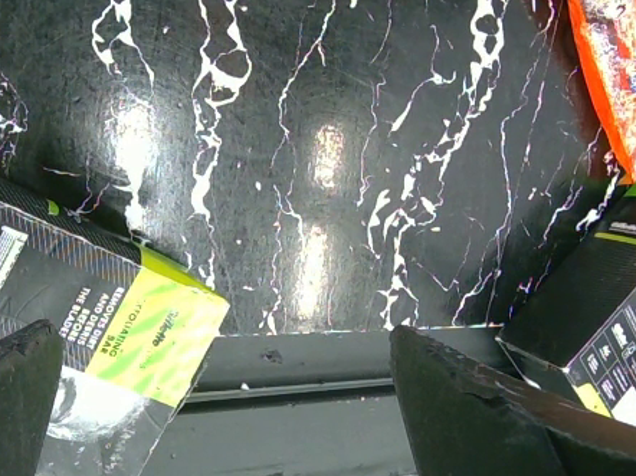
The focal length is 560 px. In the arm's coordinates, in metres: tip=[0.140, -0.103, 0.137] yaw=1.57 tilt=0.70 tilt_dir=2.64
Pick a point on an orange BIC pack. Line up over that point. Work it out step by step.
Orange BIC pack: pixel (623, 28)
Where the gripper would land: (153, 260)
Gap right in the image ≈ 0.280 m
Gap up in the image ≈ 0.108 m
Image right, in the arm's axes = (cos(yaw), sin(yaw)) = (cos(1.57), sin(1.57)) = (0.001, 1.000)
Image up, in the arm's axes = (-sin(yaw), cos(yaw)) = (-1.000, 0.001)
Move = gap right · image right + gap up · image up = 0.280 · (0.001, 1.000) + 0.108 · (-1.000, 0.001) = (-0.108, 0.280) m
Target = tip + move = (0.140, -0.103) + (-0.108, 0.280) = (0.032, 0.177) m
Length of the move = √((-0.108)² + 0.280²) = 0.300 m
Already lined up (within 0.02 m)? 0.300 ≥ 0.02, so no
